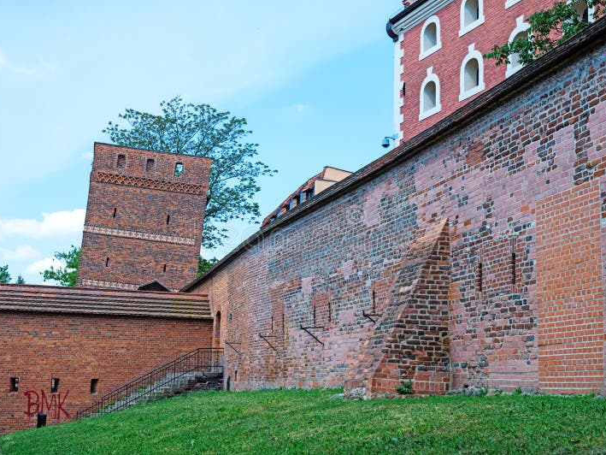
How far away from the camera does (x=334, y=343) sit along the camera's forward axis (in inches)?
632

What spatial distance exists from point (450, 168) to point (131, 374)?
1653 centimetres

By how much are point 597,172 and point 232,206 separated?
33.7m

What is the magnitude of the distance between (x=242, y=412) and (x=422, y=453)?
23.0ft

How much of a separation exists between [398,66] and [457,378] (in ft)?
56.0

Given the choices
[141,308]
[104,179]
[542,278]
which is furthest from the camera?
[104,179]

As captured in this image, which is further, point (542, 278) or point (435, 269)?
point (435, 269)

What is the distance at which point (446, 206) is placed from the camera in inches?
492

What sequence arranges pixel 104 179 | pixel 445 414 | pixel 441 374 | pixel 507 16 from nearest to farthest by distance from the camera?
pixel 445 414, pixel 441 374, pixel 507 16, pixel 104 179

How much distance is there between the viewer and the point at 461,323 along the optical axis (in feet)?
38.3

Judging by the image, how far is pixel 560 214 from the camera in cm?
967

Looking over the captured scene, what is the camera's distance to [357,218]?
1577 centimetres

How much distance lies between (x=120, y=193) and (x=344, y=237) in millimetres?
22623

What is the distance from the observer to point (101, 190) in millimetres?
36275

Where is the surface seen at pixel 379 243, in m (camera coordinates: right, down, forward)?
(1.53, 0.32, 14.72)

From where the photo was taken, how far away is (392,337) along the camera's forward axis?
11556 millimetres

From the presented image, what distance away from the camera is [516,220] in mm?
10596

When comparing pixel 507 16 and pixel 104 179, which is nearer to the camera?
pixel 507 16

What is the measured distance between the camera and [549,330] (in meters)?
9.63

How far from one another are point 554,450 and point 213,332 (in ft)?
72.1

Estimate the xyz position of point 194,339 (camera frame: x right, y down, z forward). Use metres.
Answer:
(-4.01, 4.12, 27.03)

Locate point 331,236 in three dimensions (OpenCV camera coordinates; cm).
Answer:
(66, 21, 1705)
